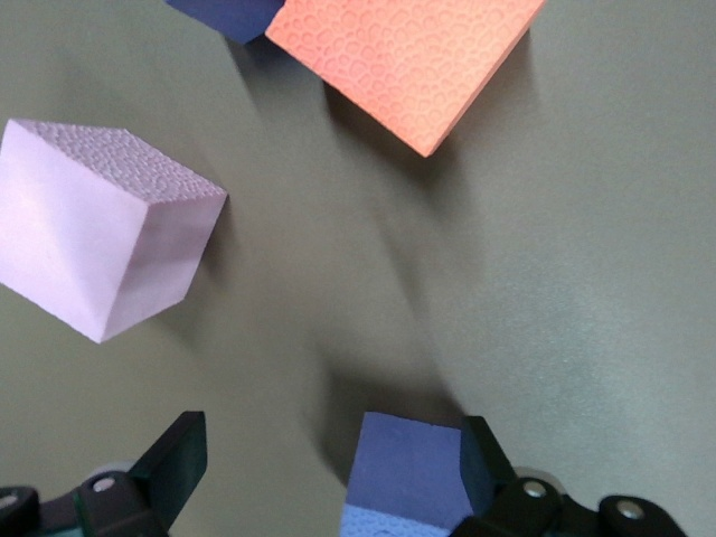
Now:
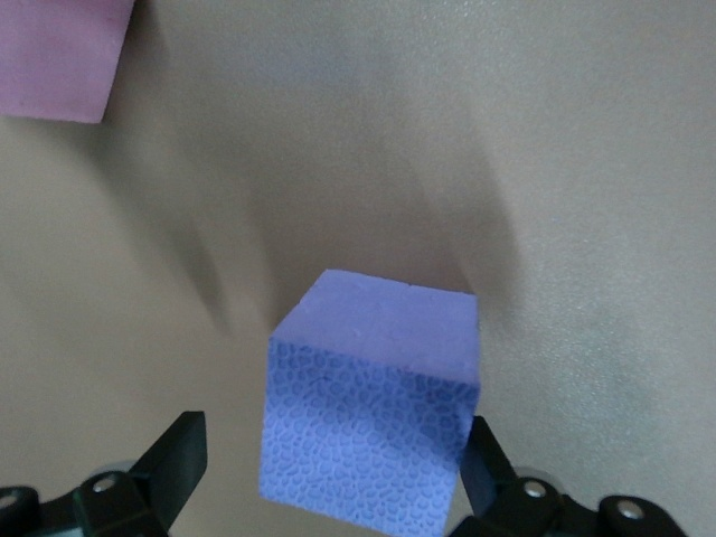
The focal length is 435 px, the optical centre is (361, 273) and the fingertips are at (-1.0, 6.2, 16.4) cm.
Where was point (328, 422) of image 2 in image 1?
out of view
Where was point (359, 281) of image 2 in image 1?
[394, 426]
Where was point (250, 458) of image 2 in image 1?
out of view
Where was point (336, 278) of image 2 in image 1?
[376, 423]
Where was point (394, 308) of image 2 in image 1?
[424, 457]
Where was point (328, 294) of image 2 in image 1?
[374, 446]
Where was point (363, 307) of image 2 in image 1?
[402, 458]
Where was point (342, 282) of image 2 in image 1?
[382, 429]
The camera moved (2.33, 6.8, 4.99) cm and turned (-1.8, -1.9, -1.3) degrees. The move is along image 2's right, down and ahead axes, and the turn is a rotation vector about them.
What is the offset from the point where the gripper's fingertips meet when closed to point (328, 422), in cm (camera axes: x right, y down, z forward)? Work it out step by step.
In image 1: out of view, so can't triangulate
Depth ≈ 12.3 cm
Right of the camera = (x - centre x) × depth / focal length = (328 - 361) × 12.3 / 435 = -0.9 cm
Down from the camera = (y - centre y) × depth / focal length = (422 - 273) × 12.3 / 435 = 4.2 cm
Offset = (right, down, depth) - fingertips = (-0.9, 4.2, 12.3) - (-1.0, 6.2, 16.4) = (0.1, -2.0, -4.1) cm
If I closed now, would that point be between the fingertips? no
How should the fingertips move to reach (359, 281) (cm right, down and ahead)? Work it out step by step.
In image 1: (394, 426)
Lens distortion: small
Without the rotation = (394, 426) rotated by (1.8, 1.9, 1.3) degrees = (405, 412)
Shift in y = 412 - 281 = 131 px
Pixels from centre = 412 - 273 = 139 px
Depth = (focal length × move down - pixels from centre × move ahead) / shift = (435 × 6.8 - 139 × 4.99) / 131 = (2958 - 693.61) / 131 = 2264.39 / 131 = 17.3 cm
Right of the camera = (x - centre x) × depth / focal length = (359 - 361) × 17.3 / 435 = -0.1 cm
Down from the camera = (y - centre y) × depth / focal length = (281 - 273) × 17.3 / 435 = 0.3 cm
Offset = (right, down, depth) - fingertips = (-0.1, 0.3, 17.3) - (-1.0, 6.2, 16.4) = (0.9, -5.9, 0.9) cm
If I closed now, would that point be between the fingertips? no
